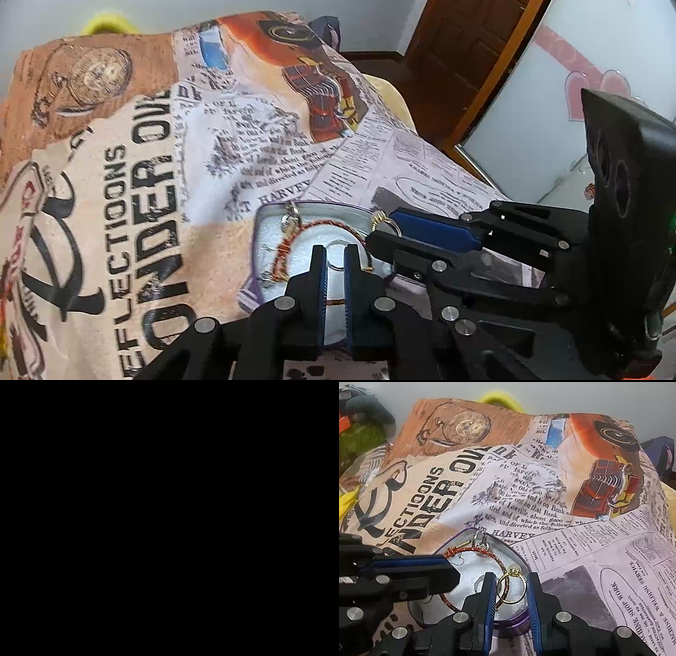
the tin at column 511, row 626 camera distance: 0.120 meters.
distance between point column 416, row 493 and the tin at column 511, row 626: 0.232 meters.
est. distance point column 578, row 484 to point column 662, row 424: 1.343 meters.
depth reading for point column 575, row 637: 0.062 meters.
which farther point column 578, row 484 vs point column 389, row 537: Point column 578, row 484.
